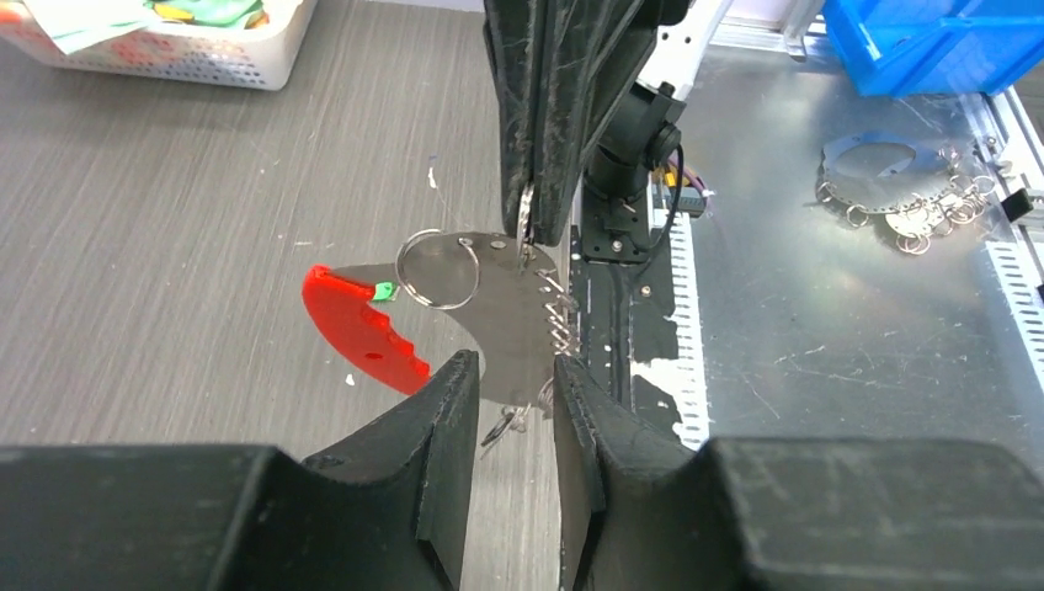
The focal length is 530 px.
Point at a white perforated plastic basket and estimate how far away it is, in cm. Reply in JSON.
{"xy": [179, 52], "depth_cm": 54.3}
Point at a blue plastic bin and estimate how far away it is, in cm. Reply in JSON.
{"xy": [915, 46], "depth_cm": 60.4}
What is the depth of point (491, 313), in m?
0.155
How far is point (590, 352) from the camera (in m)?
0.496
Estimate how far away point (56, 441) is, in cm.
42.9
